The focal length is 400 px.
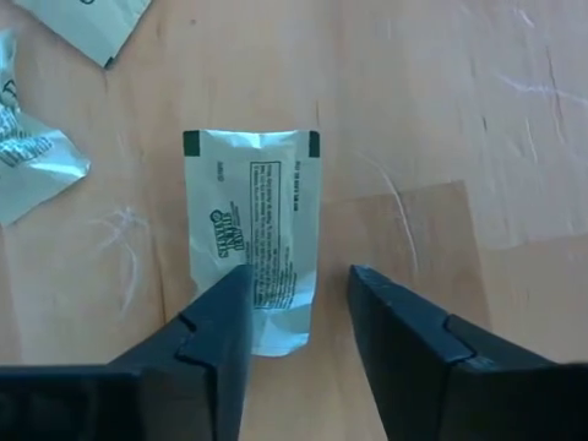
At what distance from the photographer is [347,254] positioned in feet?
0.362

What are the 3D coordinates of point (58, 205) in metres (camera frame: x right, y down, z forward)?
(-0.068, -0.004, 0.112)

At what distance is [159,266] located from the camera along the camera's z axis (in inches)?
4.38

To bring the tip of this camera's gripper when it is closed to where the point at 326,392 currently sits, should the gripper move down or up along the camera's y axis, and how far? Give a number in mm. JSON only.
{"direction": "down", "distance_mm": 29}

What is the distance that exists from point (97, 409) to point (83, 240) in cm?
8.9

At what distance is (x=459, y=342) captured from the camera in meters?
0.065

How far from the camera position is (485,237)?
0.109m

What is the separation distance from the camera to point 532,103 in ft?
0.357

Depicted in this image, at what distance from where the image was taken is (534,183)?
10.9cm

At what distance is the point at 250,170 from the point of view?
0.099m

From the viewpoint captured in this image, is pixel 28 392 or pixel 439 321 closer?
pixel 28 392

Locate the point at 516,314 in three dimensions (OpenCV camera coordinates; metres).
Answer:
(0.059, 0.025, 0.109)

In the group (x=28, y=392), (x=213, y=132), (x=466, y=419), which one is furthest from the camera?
(x=213, y=132)

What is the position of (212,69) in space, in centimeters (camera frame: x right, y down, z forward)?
(-2.3, -4.2, 11.1)

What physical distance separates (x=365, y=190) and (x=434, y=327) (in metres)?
0.048

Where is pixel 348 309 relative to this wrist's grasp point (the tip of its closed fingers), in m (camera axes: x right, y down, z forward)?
(0.010, 0.006, 0.001)

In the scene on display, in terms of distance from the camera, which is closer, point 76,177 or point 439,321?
point 439,321

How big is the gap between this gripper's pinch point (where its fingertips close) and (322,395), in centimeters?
3.0

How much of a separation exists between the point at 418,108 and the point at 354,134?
1.8 cm

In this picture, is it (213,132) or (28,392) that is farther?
(213,132)

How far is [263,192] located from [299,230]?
0.014 m

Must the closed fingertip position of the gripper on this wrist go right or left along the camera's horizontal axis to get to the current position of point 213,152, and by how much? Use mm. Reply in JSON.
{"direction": "left", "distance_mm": 25}

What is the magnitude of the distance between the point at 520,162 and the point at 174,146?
94mm

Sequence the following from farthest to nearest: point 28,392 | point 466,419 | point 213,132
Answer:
point 213,132 → point 466,419 → point 28,392

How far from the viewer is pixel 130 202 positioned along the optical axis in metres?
0.111

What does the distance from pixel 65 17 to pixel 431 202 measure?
11.4 centimetres

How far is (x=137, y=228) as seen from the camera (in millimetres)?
111
